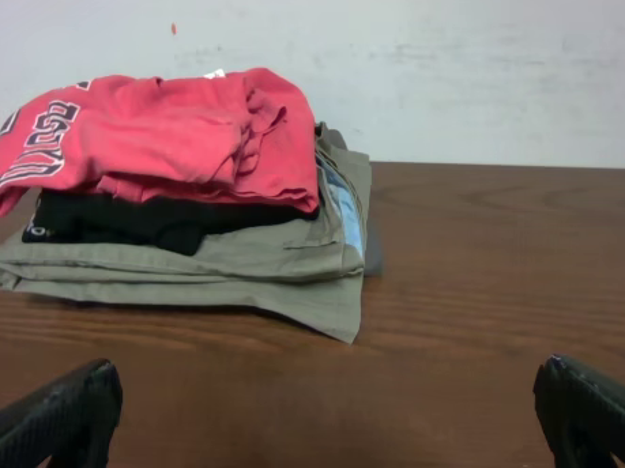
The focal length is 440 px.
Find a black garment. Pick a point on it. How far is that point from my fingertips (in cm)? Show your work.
Where the fingertips would meet: pixel (326, 380), depth ≈ 9.5 cm
Black garment: pixel (150, 222), depth ≈ 33.0 cm
Forward = object depth − fingertip depth = 33.0 − 9.5 = 23.5 cm
Right of the fingertips ≈ -13.4 cm
Down from the fingertips ≈ -3.5 cm
Total distance = √(forward² + right² + down²) = √(23.5² + (-13.4)² + (-3.5)²) = 27.3 cm
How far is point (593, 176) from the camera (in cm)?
59.6
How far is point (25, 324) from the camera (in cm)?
33.3
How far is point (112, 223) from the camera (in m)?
0.325
